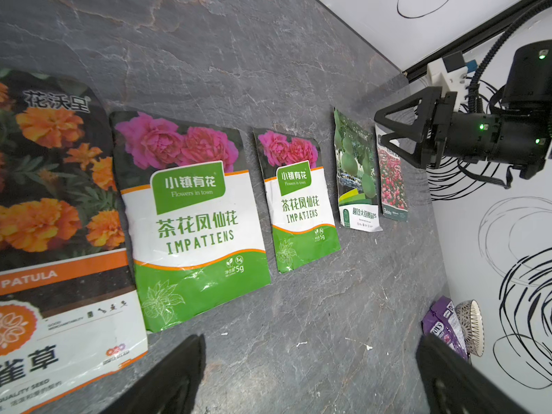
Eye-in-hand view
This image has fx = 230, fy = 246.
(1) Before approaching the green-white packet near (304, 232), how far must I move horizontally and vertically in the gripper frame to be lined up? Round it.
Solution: 1 cm left and 6 cm down
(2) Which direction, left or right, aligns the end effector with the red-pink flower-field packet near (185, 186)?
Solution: Left
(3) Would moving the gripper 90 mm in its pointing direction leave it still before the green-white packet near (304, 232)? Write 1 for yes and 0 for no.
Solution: 1
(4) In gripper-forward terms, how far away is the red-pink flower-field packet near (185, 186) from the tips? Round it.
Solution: 11 cm
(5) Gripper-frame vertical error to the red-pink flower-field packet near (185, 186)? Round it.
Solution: 2 cm up
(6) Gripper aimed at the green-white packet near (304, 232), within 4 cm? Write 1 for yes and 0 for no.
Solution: 0
